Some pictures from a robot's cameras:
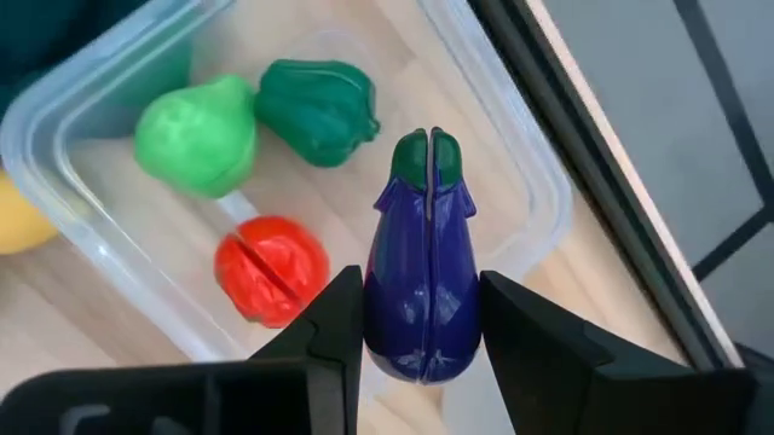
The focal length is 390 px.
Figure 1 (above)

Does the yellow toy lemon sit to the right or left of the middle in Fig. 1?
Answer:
Left
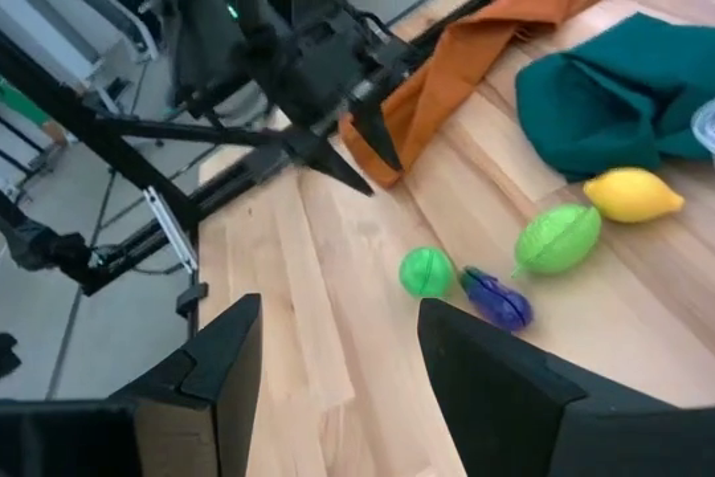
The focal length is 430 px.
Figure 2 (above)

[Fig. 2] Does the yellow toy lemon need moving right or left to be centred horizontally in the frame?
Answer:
Left
